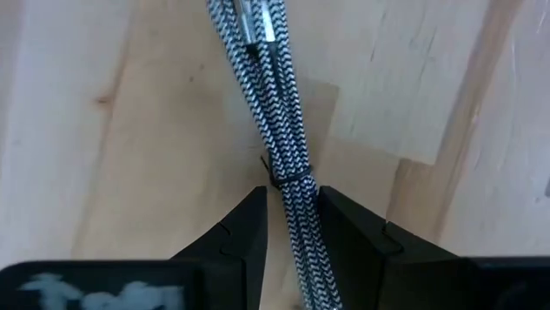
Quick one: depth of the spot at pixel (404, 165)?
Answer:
107 mm
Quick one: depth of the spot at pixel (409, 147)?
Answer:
106 mm
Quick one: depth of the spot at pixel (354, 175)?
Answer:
108 mm
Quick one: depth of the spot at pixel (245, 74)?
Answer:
93 mm
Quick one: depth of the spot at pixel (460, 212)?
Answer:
107 mm
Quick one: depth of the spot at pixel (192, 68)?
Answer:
109 mm
